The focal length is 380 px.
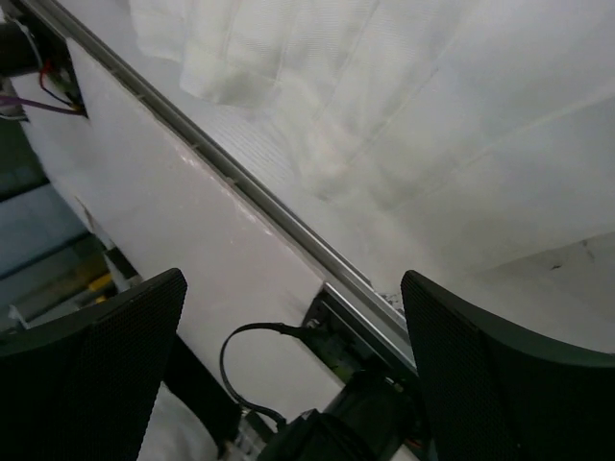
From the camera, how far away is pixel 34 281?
4.074m

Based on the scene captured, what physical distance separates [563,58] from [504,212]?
71mm

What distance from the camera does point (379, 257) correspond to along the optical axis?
262 mm

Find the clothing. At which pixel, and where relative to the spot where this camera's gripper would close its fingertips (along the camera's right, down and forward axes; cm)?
[384, 78], offset (4.5, -9.7, 4.0)

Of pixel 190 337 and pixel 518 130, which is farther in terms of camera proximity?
pixel 190 337

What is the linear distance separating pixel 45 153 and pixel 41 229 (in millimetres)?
3848

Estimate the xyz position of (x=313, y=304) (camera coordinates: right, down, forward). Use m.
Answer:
(0.005, 0.063, 0.346)

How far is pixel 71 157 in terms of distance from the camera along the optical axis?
709 mm

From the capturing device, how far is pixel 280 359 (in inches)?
18.86

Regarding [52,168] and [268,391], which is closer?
[268,391]

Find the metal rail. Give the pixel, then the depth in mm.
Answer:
(241, 173), 333 mm

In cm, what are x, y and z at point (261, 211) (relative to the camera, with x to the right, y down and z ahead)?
(-4.2, -2.2, 34.3)

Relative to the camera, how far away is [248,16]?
216mm

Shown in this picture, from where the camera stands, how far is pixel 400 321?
0.283m

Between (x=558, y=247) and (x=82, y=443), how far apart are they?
19.4cm

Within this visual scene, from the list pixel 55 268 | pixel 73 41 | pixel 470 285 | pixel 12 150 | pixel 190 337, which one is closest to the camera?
pixel 470 285

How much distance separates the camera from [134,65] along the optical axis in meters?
0.363

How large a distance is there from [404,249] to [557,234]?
0.292ft

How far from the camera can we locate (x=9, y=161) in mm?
3632
